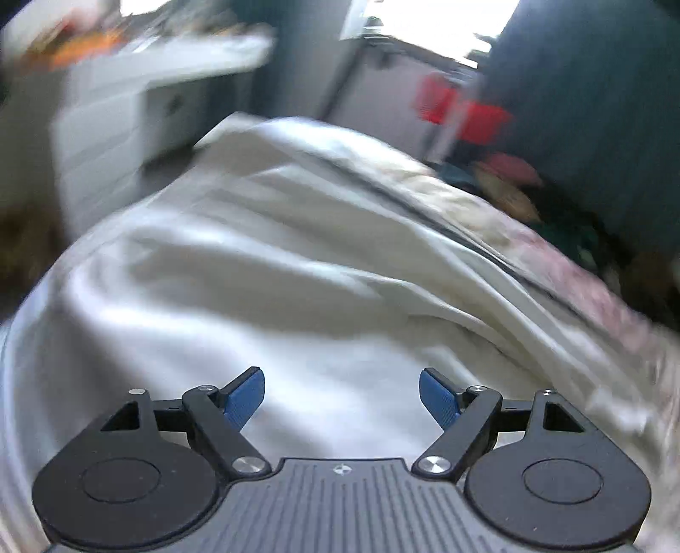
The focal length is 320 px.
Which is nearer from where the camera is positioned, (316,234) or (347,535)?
(347,535)

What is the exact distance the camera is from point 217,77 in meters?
1.384

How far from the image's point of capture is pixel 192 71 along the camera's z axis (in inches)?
35.13

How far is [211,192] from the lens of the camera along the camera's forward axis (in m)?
0.370

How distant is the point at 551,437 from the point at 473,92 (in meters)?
1.202

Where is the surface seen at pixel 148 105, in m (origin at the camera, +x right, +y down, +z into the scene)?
(-0.996, -0.976, 1.147)

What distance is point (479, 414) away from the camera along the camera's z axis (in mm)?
81

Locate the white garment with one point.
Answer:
[264,272]

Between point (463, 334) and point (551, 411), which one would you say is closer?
point (551, 411)

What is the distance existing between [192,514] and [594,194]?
6.453ft

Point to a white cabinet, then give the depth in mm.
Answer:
[127, 123], 760 mm

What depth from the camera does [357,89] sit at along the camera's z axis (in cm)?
144.9

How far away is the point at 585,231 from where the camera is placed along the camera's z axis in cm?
112.8

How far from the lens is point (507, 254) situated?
0.553 meters

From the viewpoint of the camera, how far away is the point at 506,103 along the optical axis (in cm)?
120.7

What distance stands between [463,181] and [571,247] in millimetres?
563

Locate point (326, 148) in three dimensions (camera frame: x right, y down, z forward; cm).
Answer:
(-3.4, -26.9, 52.3)

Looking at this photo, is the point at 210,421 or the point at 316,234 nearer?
the point at 210,421

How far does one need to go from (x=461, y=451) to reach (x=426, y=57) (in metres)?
1.828
